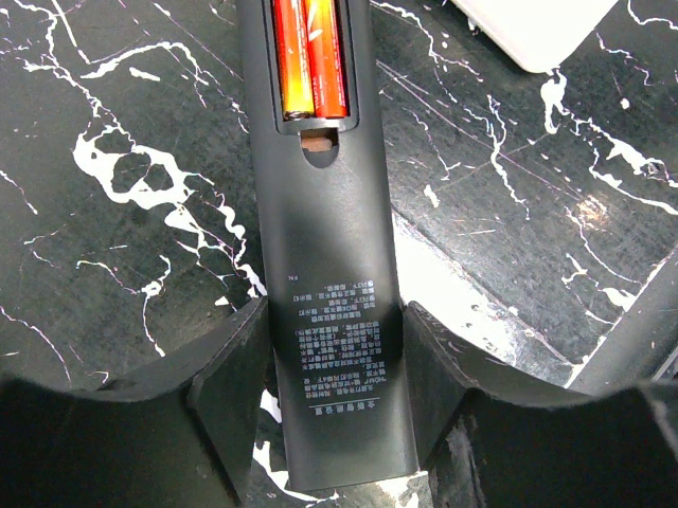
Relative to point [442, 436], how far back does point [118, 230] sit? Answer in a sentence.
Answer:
Depth-wise, point [118, 230] exceeds point [442, 436] by 6.6 cm.
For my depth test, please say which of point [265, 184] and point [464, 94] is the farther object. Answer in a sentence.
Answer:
Of point [265, 184] and point [464, 94], the more distant from the viewpoint is point [464, 94].
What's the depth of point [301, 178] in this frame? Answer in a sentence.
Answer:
In camera coordinates, point [301, 178] has a depth of 13.4 cm.
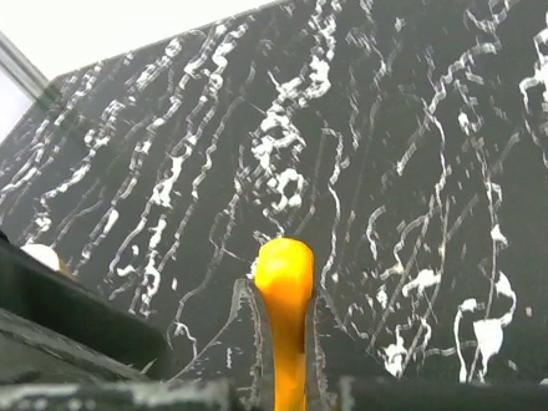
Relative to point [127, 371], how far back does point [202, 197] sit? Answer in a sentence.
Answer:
Depth-wise, point [202, 197] exceeds point [127, 371] by 26.3 cm.
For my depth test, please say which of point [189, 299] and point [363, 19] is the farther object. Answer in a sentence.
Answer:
Of point [189, 299] and point [363, 19], the more distant from the viewpoint is point [363, 19].
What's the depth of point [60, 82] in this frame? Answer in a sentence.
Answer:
In camera coordinates, point [60, 82] has a depth of 80.6 cm.
